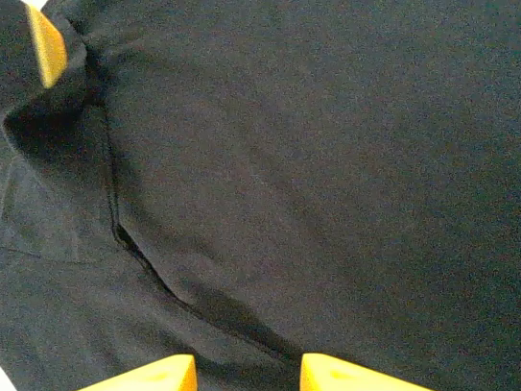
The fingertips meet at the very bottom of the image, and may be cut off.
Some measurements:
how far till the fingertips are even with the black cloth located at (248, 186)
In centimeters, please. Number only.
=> 9.7
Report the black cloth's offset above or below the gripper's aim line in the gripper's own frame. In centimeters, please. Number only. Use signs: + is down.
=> -1.4
